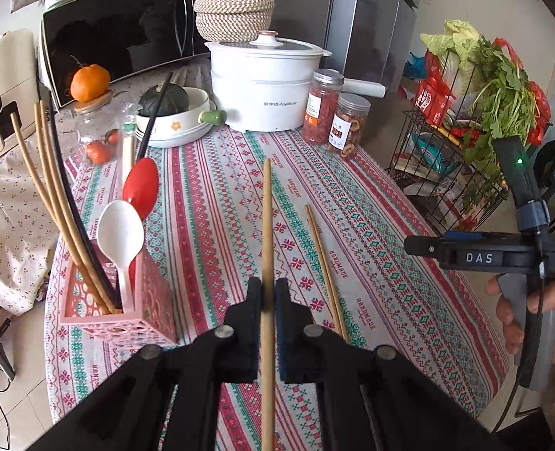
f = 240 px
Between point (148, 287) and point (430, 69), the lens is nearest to point (148, 287).
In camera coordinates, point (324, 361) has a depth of 6 centimetres.
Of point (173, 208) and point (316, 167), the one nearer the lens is point (173, 208).
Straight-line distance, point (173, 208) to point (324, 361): 30 centimetres.
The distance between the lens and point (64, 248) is 24 centimetres.
